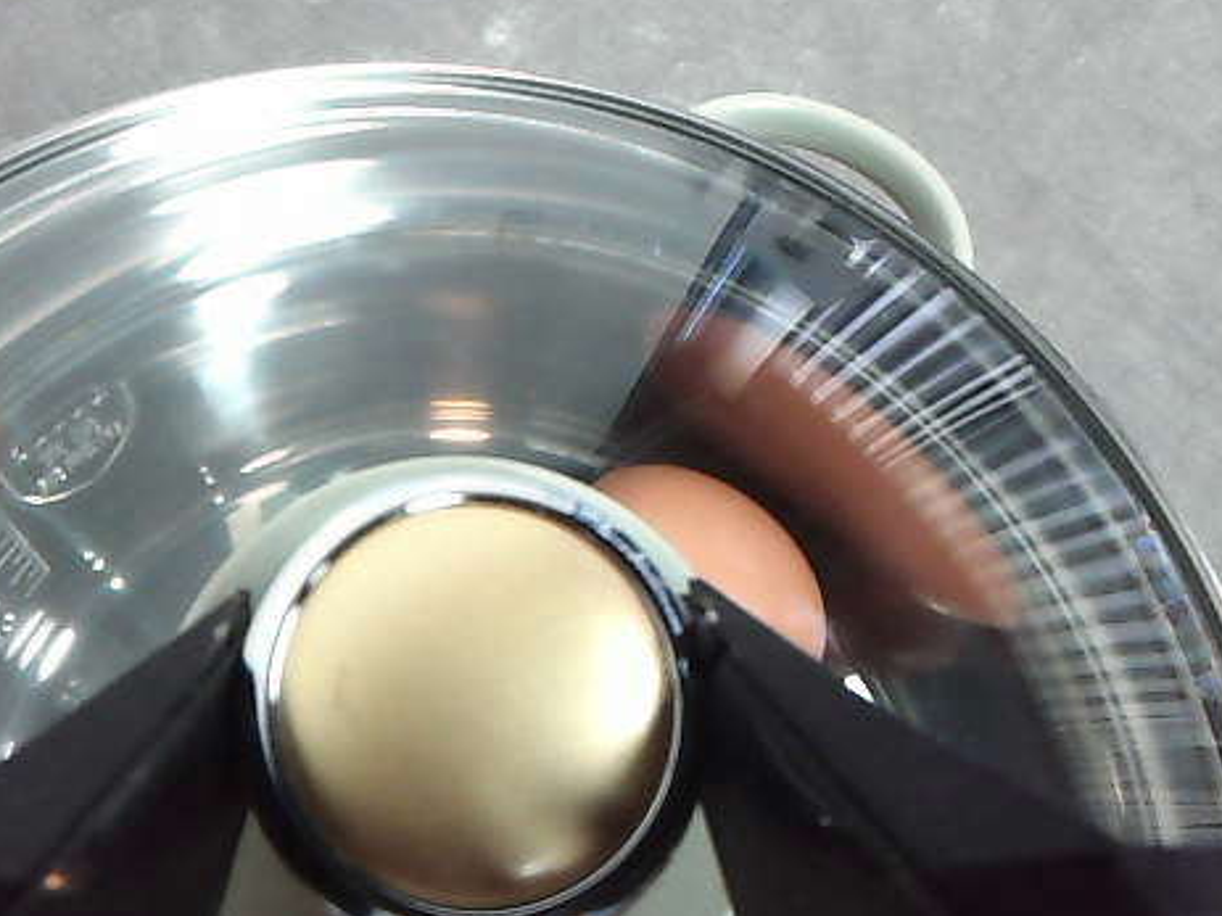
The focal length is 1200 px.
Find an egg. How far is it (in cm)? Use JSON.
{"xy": [724, 534], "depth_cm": 22.8}
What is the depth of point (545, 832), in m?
0.102
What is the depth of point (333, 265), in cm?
20.8
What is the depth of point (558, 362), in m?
0.221
